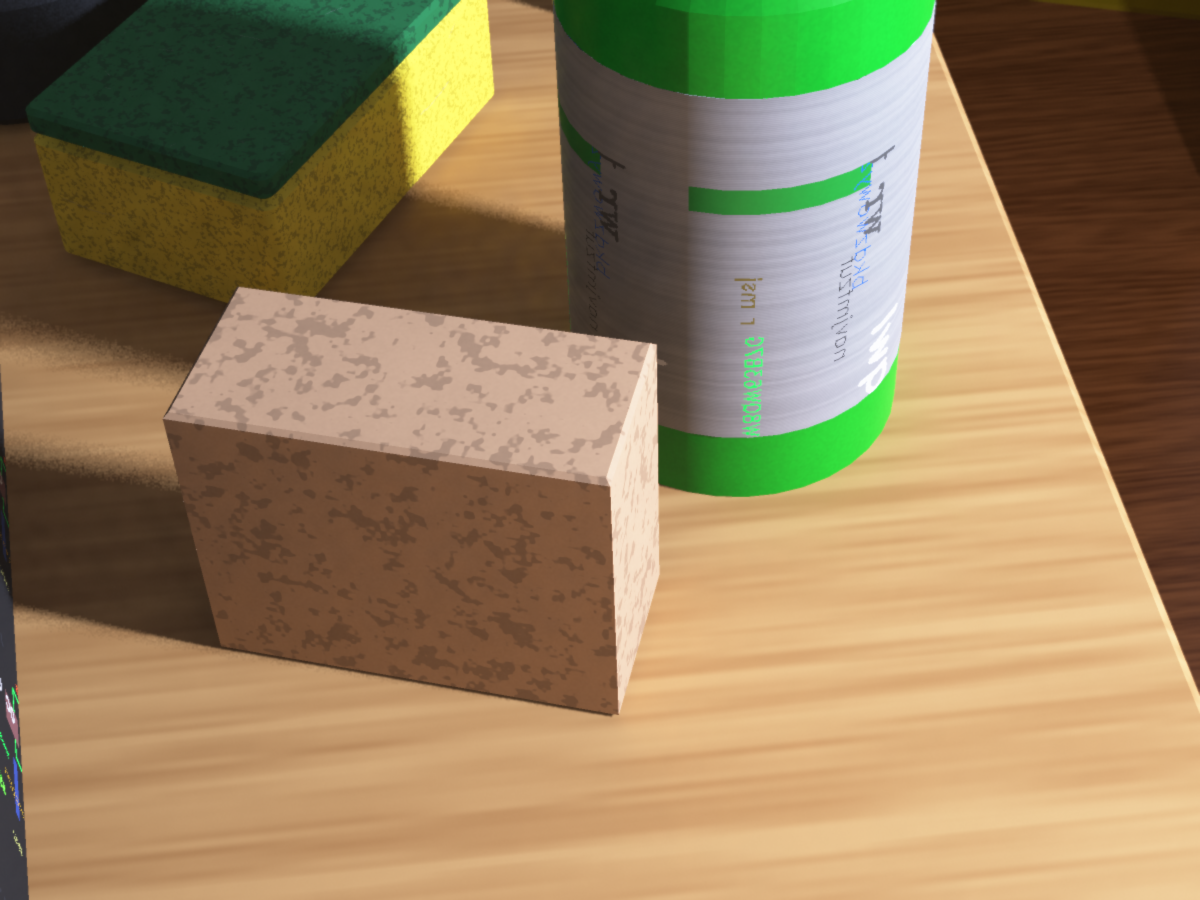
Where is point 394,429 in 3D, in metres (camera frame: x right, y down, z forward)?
(-0.030, -0.003, 0.291)

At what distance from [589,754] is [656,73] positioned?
0.107m

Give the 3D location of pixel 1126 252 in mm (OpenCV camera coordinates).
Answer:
(495, -186, 1860)

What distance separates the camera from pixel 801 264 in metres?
0.318

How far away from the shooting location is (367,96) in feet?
1.279

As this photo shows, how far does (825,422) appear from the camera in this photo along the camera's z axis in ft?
1.137

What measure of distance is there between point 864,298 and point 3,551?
0.504ft

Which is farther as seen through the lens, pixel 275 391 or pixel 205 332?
pixel 205 332

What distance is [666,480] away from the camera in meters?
0.356

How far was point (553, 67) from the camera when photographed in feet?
1.483

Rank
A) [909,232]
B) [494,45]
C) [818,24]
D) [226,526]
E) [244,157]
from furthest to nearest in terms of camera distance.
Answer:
[494,45] > [244,157] > [909,232] > [226,526] > [818,24]

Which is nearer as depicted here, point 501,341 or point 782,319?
point 501,341

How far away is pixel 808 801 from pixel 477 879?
0.173 feet

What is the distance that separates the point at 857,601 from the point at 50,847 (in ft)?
0.449

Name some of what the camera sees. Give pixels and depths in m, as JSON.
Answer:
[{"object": "box", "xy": [424, 494], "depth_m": 0.293}]

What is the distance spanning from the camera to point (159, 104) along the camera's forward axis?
38.2 centimetres

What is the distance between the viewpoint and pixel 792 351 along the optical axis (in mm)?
331

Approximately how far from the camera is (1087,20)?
7.014ft
